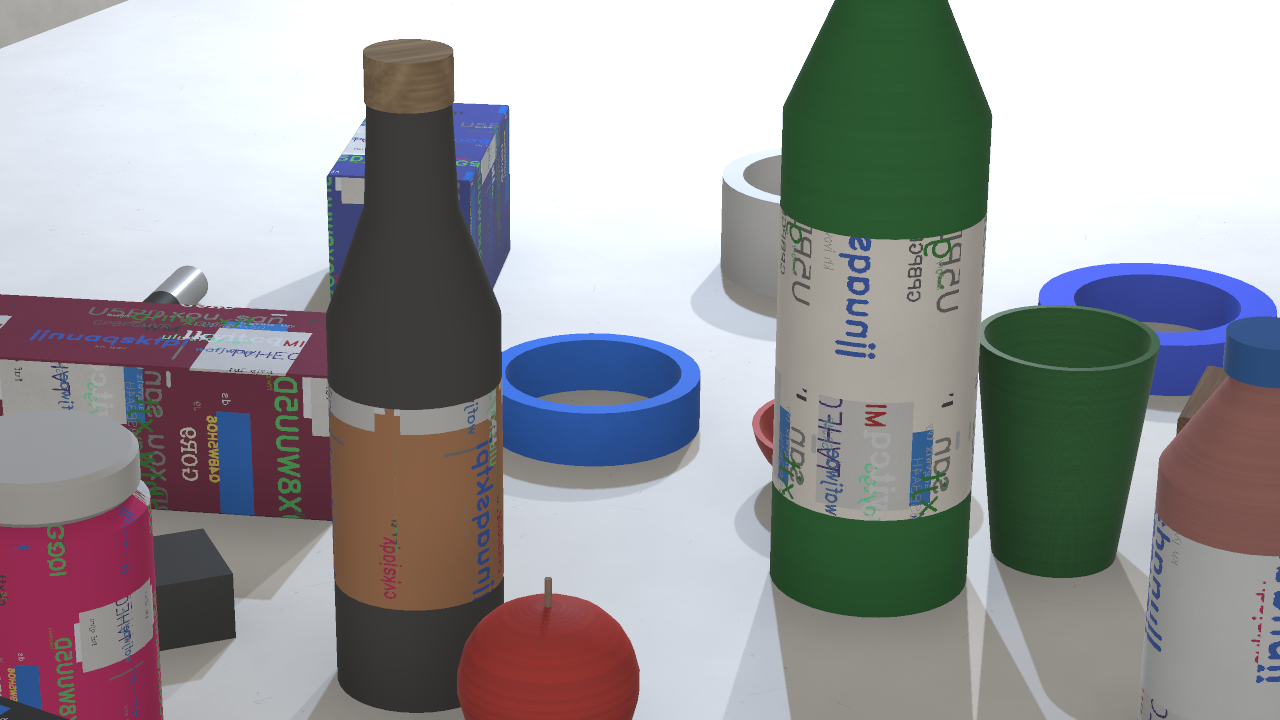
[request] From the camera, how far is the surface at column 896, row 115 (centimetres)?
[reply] Roughly 102.7cm
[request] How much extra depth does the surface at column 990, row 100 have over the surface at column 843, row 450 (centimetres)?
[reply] Roughly 65.1cm
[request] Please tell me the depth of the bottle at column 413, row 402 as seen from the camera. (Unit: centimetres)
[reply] Roughly 98.1cm
